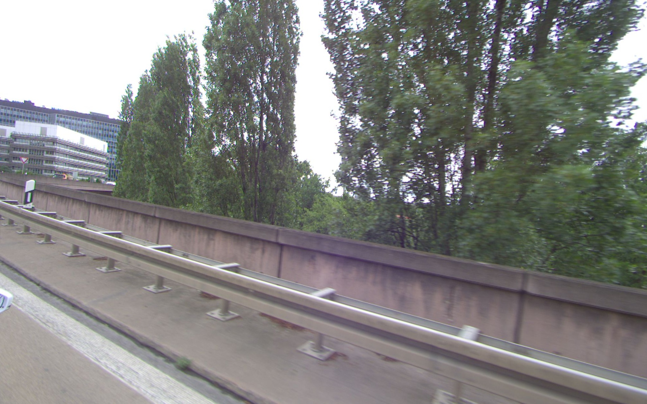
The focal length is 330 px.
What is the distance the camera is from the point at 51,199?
31.2 feet

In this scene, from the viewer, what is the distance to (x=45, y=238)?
6.76m

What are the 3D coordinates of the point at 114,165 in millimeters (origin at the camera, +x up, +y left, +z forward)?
(5453, 25949, 40945)

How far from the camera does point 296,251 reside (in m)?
4.62

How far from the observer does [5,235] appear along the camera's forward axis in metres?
7.25

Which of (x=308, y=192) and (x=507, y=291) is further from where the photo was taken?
(x=308, y=192)

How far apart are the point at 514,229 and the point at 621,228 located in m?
1.59

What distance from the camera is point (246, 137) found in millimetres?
14066

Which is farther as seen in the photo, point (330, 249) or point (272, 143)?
point (272, 143)

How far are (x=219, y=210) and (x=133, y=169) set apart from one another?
2222 cm

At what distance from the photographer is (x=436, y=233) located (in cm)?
711

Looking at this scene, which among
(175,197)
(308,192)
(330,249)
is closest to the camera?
(330,249)

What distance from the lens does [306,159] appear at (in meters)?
45.5

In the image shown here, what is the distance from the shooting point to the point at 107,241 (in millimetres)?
4650

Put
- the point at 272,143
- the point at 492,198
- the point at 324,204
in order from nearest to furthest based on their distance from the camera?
the point at 492,198, the point at 272,143, the point at 324,204

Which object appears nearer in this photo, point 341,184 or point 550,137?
point 550,137

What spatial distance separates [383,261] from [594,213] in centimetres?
346

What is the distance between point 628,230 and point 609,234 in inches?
18.9

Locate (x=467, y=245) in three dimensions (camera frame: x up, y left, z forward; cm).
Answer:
(-43, -188, 436)

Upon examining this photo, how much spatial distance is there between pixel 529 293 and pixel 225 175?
540 inches

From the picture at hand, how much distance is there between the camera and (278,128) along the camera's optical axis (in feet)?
44.1

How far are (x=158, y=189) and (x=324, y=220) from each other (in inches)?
469

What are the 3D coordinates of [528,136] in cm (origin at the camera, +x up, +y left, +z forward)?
(84, -239, 391)
